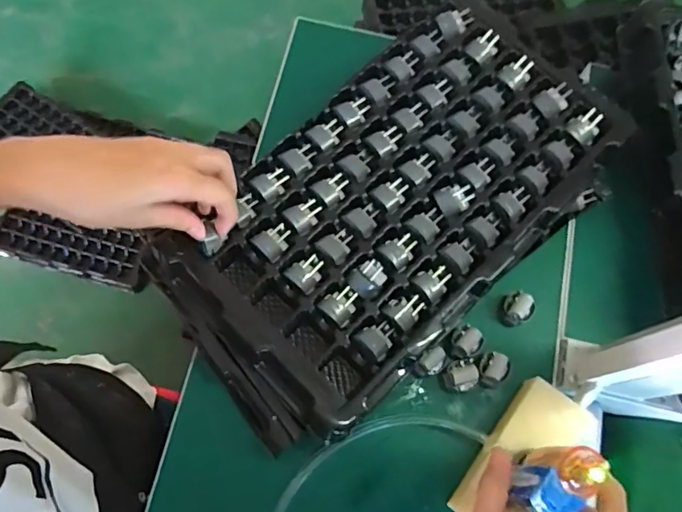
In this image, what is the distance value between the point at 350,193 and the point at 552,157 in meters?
0.173

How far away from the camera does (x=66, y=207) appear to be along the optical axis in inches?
12.31

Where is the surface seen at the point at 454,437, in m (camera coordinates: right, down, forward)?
(0.089, 0.144, 0.411)

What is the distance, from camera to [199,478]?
39.6 cm

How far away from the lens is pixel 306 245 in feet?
1.342

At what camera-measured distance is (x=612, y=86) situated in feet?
1.819

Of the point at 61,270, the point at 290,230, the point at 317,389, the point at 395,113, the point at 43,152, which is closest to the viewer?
the point at 43,152

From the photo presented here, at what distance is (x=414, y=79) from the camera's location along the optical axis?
18.50 inches

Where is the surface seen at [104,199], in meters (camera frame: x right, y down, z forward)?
(-0.146, -0.035, 0.317)

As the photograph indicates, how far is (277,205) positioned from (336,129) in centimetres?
8.7

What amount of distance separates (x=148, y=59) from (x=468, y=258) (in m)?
1.351

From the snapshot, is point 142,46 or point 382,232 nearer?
point 382,232

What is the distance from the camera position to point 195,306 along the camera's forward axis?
0.402 m

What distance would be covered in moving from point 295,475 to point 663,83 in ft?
1.453

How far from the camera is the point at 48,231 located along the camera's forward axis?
47.45 inches

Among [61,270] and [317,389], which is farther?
[61,270]

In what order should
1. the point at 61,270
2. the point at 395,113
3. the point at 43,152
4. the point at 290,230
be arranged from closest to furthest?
the point at 43,152 < the point at 290,230 < the point at 395,113 < the point at 61,270

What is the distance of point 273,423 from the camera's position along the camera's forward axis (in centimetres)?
39.4

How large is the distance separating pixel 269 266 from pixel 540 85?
281 millimetres

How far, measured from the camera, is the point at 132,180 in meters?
0.323

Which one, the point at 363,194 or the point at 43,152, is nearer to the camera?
the point at 43,152

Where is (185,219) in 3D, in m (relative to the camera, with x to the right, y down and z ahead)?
(-0.113, -0.026, 0.374)

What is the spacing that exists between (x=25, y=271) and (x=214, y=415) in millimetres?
1004
